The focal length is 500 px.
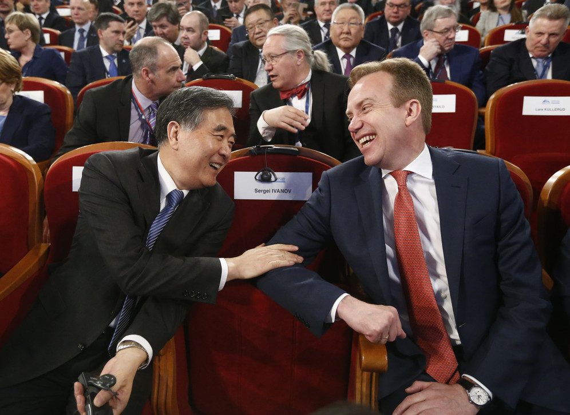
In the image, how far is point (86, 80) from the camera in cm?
457

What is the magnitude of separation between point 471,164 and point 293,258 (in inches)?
23.0

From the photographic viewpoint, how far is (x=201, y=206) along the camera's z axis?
60.8 inches

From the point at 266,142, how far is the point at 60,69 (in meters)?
3.10

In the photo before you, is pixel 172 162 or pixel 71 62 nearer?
pixel 172 162

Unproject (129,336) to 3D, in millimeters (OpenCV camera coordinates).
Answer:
(-411, 342, 1326)

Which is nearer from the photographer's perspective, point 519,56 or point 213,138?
point 213,138

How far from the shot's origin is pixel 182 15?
719 cm

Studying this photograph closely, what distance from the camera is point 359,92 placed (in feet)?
4.93

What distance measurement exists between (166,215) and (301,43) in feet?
5.43

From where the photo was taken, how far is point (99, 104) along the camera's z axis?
2758 millimetres

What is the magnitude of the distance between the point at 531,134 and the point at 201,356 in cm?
204

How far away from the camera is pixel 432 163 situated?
4.92 feet

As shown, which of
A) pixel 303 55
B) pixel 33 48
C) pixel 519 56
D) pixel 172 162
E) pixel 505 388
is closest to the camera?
pixel 505 388

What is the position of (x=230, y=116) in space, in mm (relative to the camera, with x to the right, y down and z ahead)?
(-172, -287, 1580)

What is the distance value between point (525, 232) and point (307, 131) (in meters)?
1.52

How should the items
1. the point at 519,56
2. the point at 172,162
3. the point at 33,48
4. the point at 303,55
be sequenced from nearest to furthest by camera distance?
the point at 172,162 → the point at 303,55 → the point at 519,56 → the point at 33,48

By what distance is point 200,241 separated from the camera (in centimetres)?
156

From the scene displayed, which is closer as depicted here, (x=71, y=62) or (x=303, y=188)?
(x=303, y=188)

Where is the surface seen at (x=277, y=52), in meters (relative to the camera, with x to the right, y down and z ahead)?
(-0.04, -0.86, 2.78)

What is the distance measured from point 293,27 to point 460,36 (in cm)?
303

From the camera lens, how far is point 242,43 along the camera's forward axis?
15.0 feet

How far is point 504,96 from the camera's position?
2.54 m
